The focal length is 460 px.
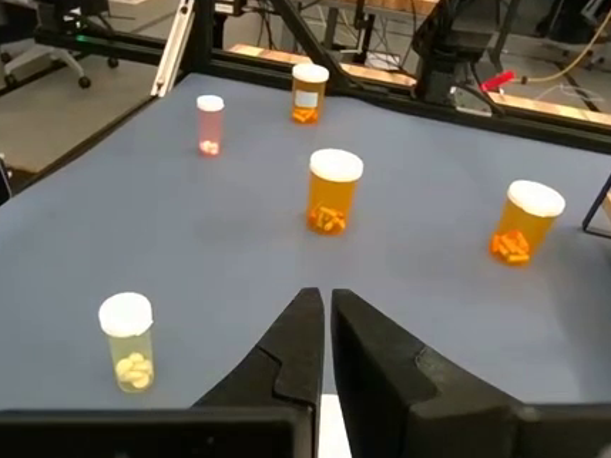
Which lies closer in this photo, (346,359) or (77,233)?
(346,359)

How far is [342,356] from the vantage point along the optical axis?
9.1 cm

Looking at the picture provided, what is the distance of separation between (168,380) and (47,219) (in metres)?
0.193

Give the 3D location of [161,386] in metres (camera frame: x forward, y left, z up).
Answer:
(0.275, 0.086, -0.094)

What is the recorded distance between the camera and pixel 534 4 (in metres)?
3.812

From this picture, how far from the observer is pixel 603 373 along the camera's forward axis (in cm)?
32.9

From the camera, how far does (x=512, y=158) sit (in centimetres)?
59.9

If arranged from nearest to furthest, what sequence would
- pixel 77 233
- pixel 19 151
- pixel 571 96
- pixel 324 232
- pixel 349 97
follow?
pixel 77 233
pixel 324 232
pixel 349 97
pixel 19 151
pixel 571 96

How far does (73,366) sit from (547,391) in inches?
12.01

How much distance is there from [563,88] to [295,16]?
3.304 meters

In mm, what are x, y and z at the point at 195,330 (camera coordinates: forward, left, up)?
(312, 74, -69)

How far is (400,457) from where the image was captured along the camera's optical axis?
64mm

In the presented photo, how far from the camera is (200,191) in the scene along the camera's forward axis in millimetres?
448

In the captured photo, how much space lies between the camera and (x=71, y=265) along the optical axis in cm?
34.4

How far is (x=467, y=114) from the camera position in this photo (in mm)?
663

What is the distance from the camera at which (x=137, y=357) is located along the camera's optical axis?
0.253 meters

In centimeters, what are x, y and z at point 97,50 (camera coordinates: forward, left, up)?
(74.1, 33.7, 28.9)

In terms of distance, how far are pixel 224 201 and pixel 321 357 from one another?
37.8cm

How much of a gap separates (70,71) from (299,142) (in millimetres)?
2839

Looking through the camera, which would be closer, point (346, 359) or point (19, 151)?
point (346, 359)

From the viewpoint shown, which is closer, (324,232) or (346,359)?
(346,359)

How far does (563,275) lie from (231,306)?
0.294 meters

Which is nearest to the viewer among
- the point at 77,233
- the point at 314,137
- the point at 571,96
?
the point at 77,233
